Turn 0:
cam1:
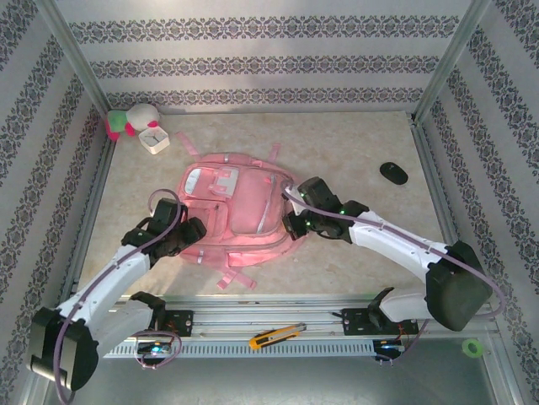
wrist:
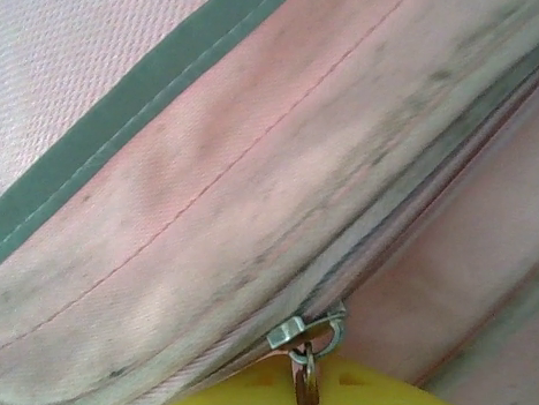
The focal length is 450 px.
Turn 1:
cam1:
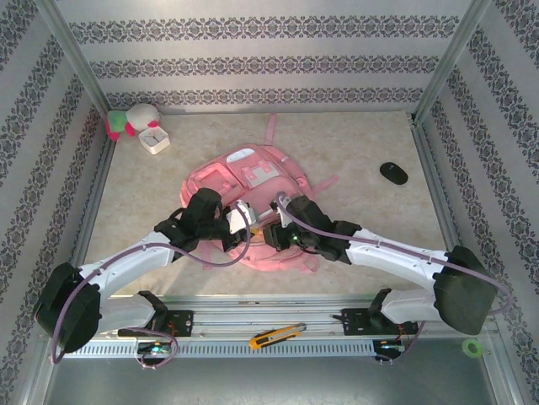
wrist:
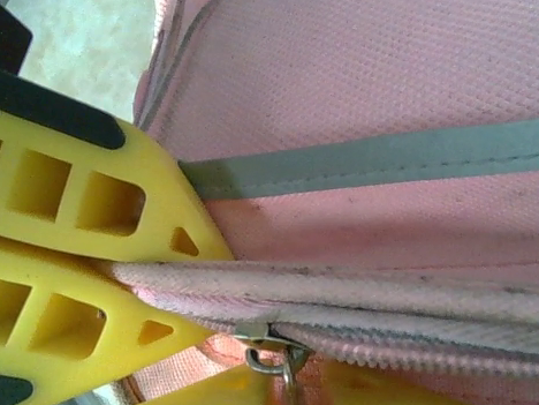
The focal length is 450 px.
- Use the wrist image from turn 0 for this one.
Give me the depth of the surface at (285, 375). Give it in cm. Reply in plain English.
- The camera is 8.0 cm from the surface at (285, 375).
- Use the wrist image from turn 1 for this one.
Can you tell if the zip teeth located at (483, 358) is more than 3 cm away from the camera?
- yes
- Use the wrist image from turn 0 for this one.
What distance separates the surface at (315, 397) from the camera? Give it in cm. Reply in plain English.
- Looks like 7.4 cm.
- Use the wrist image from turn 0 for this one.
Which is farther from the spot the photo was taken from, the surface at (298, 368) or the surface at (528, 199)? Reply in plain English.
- The surface at (528, 199) is the more distant one.
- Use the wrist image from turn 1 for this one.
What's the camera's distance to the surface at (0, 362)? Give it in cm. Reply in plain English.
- 7.7 cm.
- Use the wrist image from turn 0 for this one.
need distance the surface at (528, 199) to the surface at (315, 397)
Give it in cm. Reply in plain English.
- That's roughly 9.6 cm.
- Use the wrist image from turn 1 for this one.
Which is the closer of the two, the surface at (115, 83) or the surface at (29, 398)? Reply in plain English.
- The surface at (29, 398) is nearer the lens.
